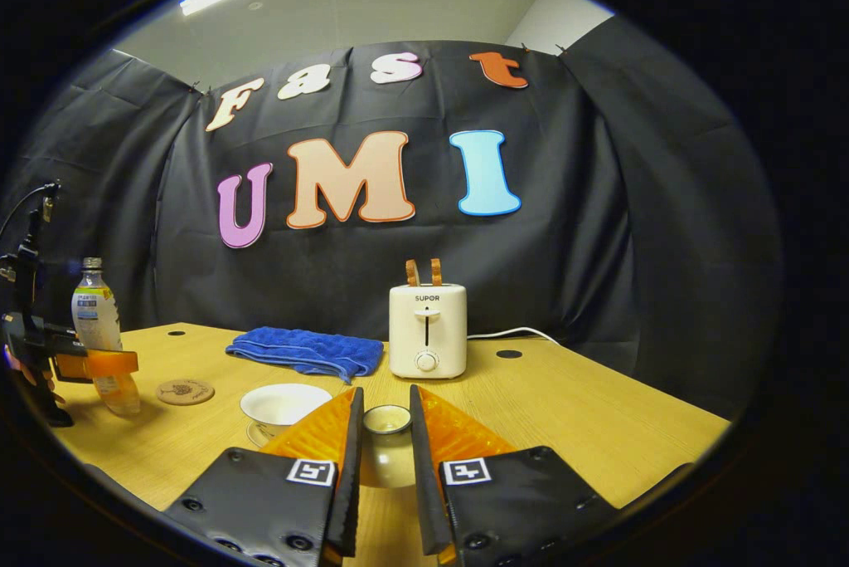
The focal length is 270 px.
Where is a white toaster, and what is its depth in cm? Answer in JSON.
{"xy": [427, 306], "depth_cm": 40.3}
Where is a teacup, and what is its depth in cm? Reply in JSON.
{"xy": [276, 403], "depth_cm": 22.2}
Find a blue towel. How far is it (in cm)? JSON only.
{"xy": [342, 356], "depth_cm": 48.0}
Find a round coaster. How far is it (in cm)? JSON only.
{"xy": [184, 391], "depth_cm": 26.7}
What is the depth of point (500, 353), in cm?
52.7
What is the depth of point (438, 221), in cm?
69.6
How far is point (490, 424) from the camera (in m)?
0.241
